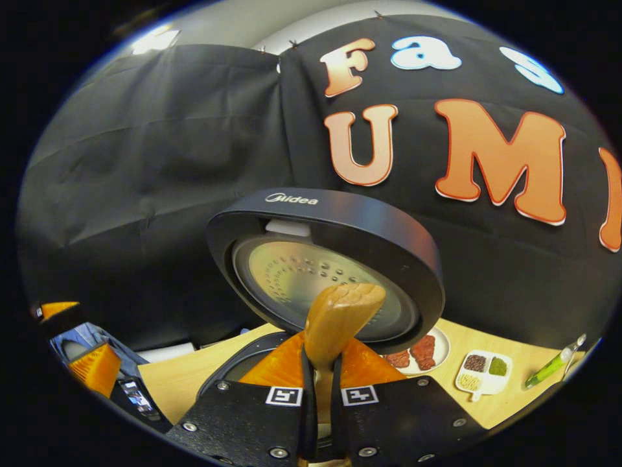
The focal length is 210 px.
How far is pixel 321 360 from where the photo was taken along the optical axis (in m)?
0.095

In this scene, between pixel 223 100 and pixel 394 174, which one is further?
pixel 223 100

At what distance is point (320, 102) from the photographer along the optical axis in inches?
27.11

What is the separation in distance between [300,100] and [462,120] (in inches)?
27.68

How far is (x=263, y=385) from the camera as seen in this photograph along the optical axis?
6.6 cm

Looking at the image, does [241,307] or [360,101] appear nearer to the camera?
[360,101]

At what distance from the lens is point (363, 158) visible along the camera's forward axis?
0.631 metres

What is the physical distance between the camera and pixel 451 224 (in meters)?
0.463

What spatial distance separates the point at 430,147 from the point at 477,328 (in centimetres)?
63.1

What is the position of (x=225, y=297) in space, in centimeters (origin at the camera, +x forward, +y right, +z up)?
(78.6, -36.3, -30.3)

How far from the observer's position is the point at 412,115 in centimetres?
44.7

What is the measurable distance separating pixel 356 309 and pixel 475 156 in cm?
53.1

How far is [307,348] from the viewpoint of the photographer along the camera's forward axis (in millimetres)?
99

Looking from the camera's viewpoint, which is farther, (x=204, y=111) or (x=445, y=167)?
(x=204, y=111)

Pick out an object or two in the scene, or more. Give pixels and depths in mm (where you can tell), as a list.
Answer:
- green pen (551, 366)
- spoon handle (340, 314): 87 mm
- lid (324, 259)

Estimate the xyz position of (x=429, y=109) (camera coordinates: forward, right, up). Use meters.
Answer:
(0.400, 0.318, 0.391)

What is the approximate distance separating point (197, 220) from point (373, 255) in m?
0.746

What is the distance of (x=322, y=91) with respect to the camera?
0.662 meters
